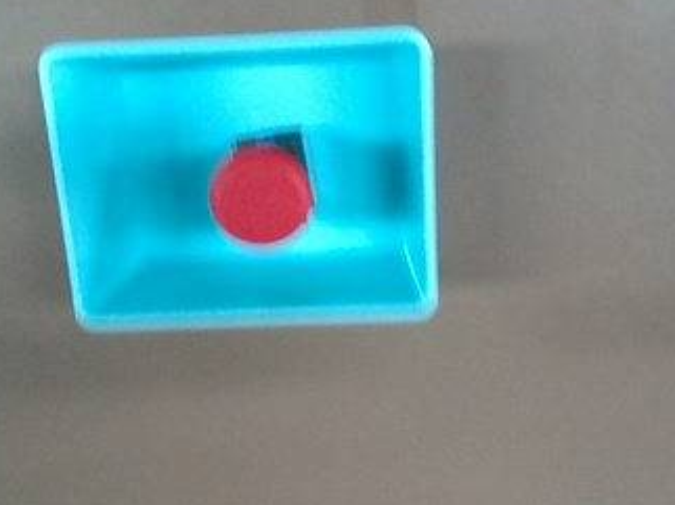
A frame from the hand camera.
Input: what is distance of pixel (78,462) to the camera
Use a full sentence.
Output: The distance from the camera to pixel (78,462) is 16.5 in.
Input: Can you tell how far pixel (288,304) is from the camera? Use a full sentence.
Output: Measured from the camera, pixel (288,304) is 13.0 in away.
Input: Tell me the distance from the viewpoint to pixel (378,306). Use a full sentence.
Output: The estimated depth of pixel (378,306) from the camera is 12.8 in.
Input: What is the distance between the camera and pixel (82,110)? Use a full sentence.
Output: The estimated depth of pixel (82,110) from the camera is 13.0 in.
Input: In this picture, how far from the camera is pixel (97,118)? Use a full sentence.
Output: The photo places pixel (97,118) at a depth of 13.5 in.
